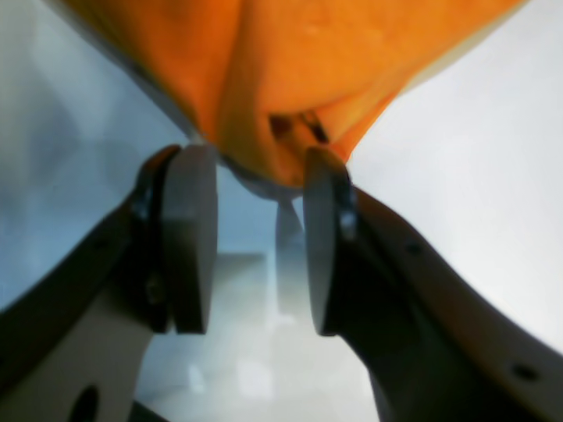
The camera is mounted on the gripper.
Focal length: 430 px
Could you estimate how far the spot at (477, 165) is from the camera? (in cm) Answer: 15.2 cm.
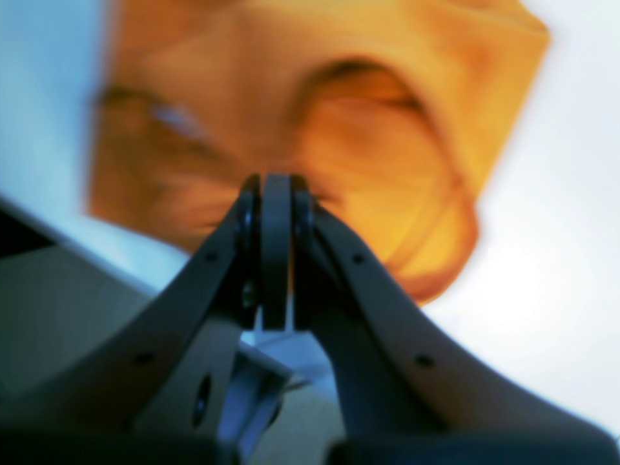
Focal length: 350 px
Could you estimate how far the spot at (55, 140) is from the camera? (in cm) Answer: 23.9 cm.
